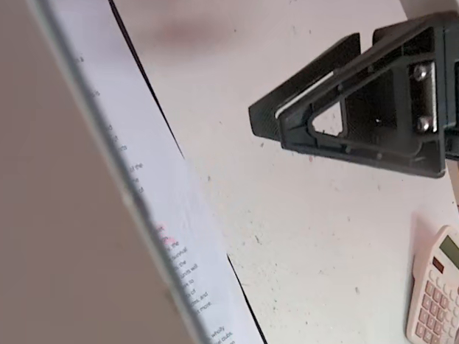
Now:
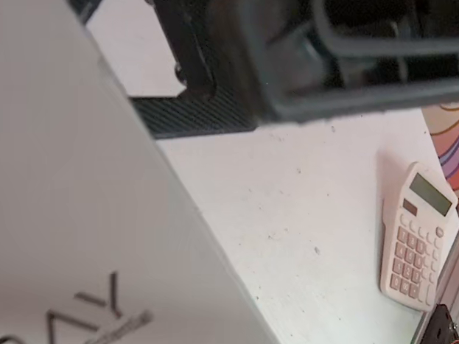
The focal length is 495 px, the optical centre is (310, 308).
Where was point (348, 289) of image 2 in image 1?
[380, 329]
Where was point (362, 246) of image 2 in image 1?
[394, 293]
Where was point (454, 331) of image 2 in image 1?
out of view
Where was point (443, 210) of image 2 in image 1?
out of view
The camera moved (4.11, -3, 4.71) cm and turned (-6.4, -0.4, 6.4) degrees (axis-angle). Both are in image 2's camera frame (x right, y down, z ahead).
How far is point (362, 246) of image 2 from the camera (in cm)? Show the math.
Same point in image 1: (394, 293)
Lens distortion: small
Corrected for the turn = (394, 293) rotated by (6.4, 0.4, -6.4) degrees = (393, 228)
Parallax in x = 393 - 362 = 31 px
Pixels from centre = 393 - 310 = 83 px
Depth = (focal length * move right - pixels from centre * move ahead) / parallax = (495 * 4.11 - 83 * 4.71) / 31 = (2034.45 - 390.93) / 31 = 1643.52 / 31 = 53.0 cm
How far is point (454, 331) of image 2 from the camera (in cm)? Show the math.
Same point in image 1: out of view, so can't triangulate
Depth by eye ~ 67.1 cm
